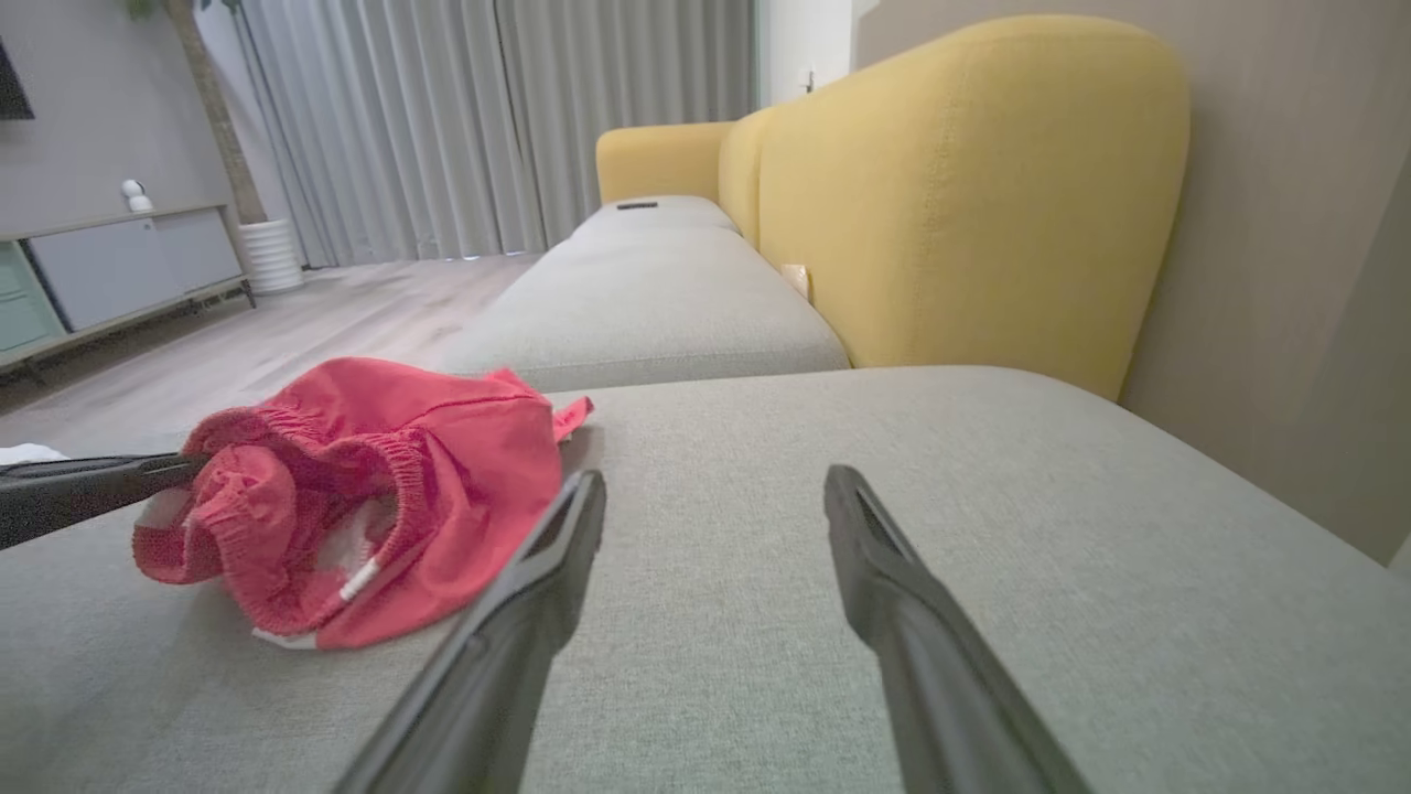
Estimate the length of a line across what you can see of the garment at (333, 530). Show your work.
True size ~ 13.0 cm
Endpoints: (276, 640), (419, 370)
Size in pixels = sqrt((419 - 276)**2 + (640 - 370)**2) = 306 px
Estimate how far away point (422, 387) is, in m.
0.260
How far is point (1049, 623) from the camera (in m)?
0.229
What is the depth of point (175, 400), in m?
1.583
